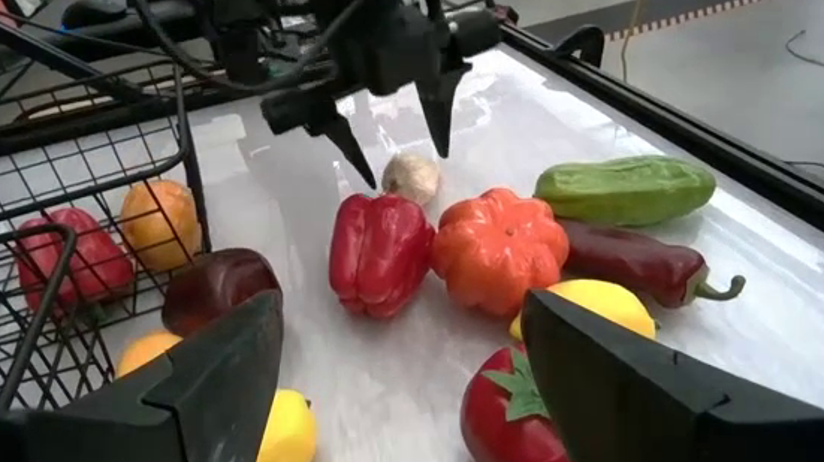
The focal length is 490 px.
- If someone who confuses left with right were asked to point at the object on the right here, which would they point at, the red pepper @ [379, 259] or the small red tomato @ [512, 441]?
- the red pepper
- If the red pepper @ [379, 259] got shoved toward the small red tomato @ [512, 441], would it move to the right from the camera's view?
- yes
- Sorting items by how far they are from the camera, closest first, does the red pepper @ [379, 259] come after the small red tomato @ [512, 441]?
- yes
